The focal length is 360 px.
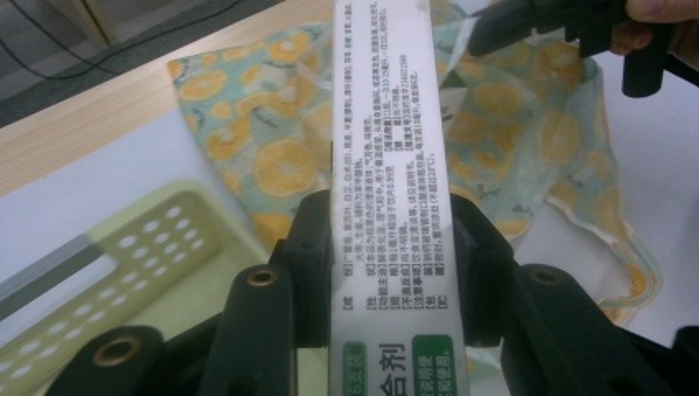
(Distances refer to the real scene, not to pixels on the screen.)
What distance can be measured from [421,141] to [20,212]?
0.343m

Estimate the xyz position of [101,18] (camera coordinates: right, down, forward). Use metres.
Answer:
(-0.894, -0.645, 1.277)

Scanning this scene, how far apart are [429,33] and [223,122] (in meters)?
0.263

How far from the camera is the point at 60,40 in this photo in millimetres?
1313

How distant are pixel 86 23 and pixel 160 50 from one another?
0.786 feet

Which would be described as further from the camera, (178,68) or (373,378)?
(178,68)

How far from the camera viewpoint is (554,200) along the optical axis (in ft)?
1.086

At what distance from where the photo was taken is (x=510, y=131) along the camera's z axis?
36.7 centimetres

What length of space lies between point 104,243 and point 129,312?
0.072 metres

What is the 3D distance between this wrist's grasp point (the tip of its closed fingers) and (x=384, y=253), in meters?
0.031

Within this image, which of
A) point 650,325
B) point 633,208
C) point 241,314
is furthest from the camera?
point 633,208

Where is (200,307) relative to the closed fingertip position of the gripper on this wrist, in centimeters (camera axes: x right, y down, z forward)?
(-11.8, 7.2, 14.6)

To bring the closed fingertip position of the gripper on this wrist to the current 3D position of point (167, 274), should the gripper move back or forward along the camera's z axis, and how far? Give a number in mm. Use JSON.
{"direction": "forward", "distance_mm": 141}

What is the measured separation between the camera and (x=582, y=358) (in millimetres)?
50

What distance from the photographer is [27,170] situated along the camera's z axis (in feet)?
1.066

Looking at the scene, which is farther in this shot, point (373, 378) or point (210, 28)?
point (210, 28)

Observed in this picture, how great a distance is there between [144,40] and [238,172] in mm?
1397

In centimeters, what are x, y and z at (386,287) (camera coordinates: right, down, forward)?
(0.8, 2.0, 8.0)

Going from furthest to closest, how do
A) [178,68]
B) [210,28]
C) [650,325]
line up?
[210,28], [178,68], [650,325]

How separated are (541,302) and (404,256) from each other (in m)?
0.029

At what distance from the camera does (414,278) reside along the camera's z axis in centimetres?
8.0

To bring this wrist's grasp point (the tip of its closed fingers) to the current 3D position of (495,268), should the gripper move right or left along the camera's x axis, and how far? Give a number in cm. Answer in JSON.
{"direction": "right", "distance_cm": 2.1}

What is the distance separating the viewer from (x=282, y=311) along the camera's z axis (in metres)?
0.062

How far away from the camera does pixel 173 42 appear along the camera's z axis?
1387 mm

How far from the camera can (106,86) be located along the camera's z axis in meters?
0.386

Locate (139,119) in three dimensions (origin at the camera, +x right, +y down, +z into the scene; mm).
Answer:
(-216, -81, 364)

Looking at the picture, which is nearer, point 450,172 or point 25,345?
point 25,345
